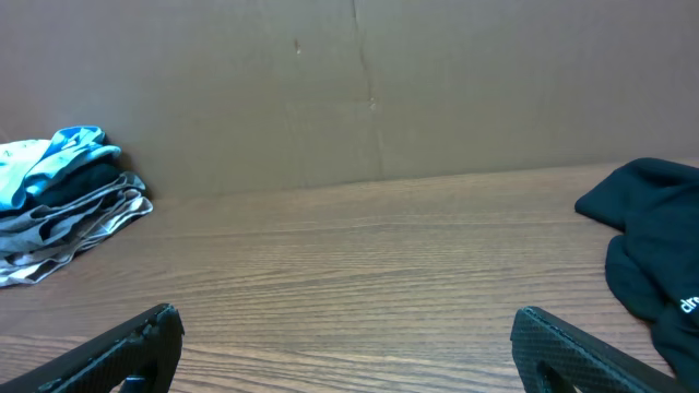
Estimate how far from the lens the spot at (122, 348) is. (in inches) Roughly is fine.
Depth: 3 inches.
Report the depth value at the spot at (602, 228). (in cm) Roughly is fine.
Close to 41 centimetres.
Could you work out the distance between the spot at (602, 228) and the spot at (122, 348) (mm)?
approx 479 millimetres
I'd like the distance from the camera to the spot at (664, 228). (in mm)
349 millimetres, roughly.
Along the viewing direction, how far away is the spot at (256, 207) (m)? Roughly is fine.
0.64 metres or so.
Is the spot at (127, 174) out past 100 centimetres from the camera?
nope
